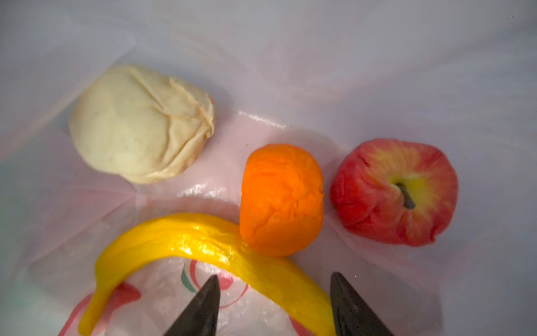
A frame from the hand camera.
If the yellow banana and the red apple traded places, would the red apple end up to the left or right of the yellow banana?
left
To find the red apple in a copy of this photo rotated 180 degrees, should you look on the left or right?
left
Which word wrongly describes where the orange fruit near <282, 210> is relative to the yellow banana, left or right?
left
